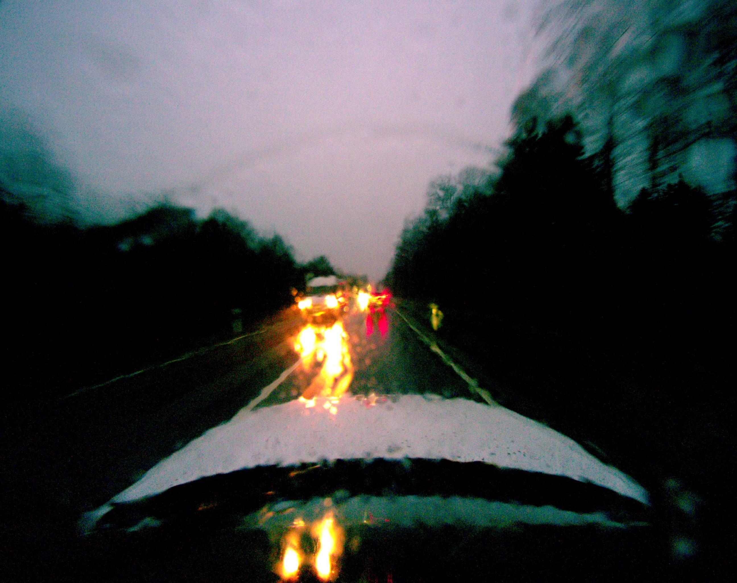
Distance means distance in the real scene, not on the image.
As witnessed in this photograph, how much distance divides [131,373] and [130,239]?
16986mm

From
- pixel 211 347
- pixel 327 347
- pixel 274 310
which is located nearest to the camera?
pixel 211 347

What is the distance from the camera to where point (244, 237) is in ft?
76.2

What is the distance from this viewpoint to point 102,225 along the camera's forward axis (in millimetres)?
15081

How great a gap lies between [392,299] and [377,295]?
1210mm

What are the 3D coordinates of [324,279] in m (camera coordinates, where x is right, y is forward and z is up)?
(-3.41, 18.91, 0.71)

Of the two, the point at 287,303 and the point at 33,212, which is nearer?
the point at 33,212

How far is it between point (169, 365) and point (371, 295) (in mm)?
15710

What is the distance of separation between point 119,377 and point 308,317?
11315mm

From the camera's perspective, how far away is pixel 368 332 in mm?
21183

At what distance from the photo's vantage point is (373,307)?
21491 mm

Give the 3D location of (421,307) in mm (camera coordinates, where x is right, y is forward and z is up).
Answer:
(1970, 11369, -727)

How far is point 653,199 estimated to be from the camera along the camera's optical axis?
37.0ft

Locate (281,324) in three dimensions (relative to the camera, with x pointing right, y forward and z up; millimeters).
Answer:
(-4875, 14592, -1810)

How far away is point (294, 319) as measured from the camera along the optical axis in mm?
17476

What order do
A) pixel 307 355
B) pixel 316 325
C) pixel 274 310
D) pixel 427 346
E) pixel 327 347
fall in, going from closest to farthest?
pixel 307 355 < pixel 427 346 < pixel 316 325 < pixel 327 347 < pixel 274 310

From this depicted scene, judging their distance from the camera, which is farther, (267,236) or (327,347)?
(267,236)

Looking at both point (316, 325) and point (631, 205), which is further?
point (316, 325)

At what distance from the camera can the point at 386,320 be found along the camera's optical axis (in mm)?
21389

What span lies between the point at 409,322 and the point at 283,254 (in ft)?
91.4

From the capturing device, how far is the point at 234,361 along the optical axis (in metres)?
11.3

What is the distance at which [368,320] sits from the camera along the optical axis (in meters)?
21.4

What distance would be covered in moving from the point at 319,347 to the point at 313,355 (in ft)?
3.25
